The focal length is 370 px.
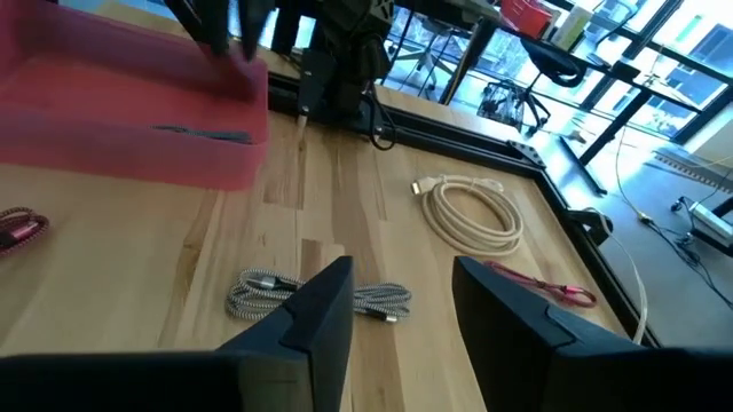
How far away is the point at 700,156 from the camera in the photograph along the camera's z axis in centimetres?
370.7

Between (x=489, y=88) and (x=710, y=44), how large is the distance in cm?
208.6

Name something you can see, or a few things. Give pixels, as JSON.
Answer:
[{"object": "grey cable", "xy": [381, 300]}]

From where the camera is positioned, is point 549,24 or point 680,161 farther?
point 680,161

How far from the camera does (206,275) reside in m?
0.31

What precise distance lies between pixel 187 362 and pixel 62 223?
13.75 inches

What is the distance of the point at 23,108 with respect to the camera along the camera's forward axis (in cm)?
28.4

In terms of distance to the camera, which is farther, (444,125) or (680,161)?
(680,161)

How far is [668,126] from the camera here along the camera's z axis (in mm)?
3669

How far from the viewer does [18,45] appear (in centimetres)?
38.7

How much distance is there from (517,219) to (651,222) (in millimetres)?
2962

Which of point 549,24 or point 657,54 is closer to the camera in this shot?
point 549,24

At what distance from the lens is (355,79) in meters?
0.50

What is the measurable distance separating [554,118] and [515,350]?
3.96 meters

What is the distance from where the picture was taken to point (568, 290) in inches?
17.70

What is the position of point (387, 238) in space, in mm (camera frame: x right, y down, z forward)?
(15, 37, 421)

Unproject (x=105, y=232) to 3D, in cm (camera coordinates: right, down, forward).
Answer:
(-22.1, 2.2, 30.4)

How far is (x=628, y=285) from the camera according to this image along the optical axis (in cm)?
51.0
